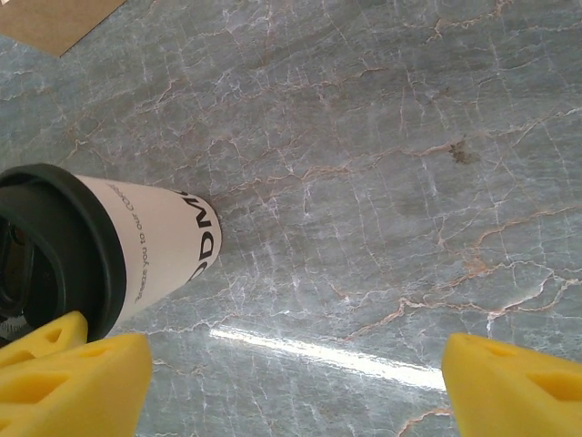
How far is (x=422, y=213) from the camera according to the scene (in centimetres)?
20.8

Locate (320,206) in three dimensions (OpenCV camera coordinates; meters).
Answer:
(0.017, -0.006, 0.230)

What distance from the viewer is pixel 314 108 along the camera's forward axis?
22.9cm

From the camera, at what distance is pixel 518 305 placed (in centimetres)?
19.2

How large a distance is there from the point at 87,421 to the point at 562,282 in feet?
0.708

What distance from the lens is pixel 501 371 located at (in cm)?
6.9

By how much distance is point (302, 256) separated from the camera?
23.5cm

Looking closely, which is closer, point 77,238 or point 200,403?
point 77,238

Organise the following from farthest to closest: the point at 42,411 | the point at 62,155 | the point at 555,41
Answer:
1. the point at 62,155
2. the point at 555,41
3. the point at 42,411

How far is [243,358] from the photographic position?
25.2 centimetres

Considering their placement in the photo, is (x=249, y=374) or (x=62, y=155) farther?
(x=62, y=155)

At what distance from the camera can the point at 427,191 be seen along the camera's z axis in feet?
0.679

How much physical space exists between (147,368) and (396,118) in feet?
0.601

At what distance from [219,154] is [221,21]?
0.094 meters

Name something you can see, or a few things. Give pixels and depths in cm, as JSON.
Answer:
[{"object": "table", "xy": [382, 182], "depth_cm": 21.6}, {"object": "coffee", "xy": [136, 250], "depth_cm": 16.0}]

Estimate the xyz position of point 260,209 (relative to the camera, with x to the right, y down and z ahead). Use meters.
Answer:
(-0.023, -0.004, 0.244)

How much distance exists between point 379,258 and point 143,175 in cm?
19.1

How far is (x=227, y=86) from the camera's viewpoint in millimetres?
250
